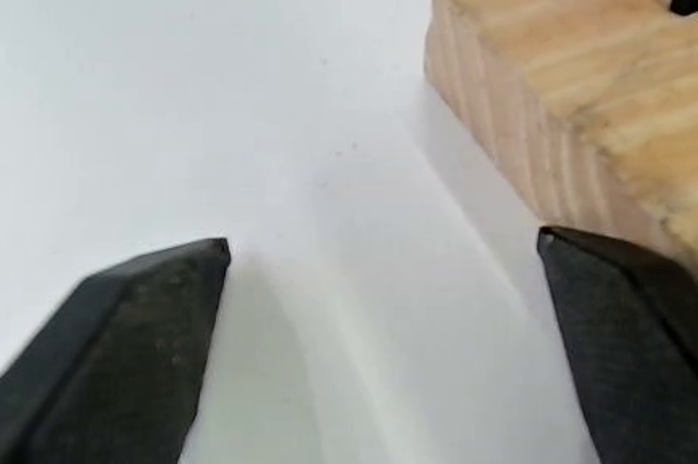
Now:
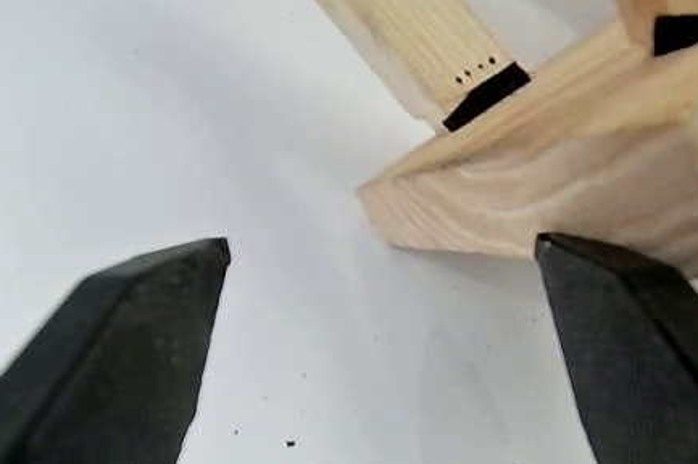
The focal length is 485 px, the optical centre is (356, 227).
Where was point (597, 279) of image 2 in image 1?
on the gripper
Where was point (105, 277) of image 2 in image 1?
on the gripper
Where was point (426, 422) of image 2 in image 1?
out of view
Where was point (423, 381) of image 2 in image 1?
out of view
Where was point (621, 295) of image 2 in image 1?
on the gripper
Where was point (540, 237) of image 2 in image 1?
on the gripper
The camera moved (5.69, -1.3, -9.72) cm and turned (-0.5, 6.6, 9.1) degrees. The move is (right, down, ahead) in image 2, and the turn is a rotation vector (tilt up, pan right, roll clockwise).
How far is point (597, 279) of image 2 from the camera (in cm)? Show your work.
In image 1: it moves with the camera, so can't triangulate
Depth by eye: about 7.4 cm
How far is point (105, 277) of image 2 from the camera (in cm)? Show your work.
In image 1: it moves with the camera, so can't triangulate
Depth by eye: about 7.0 cm
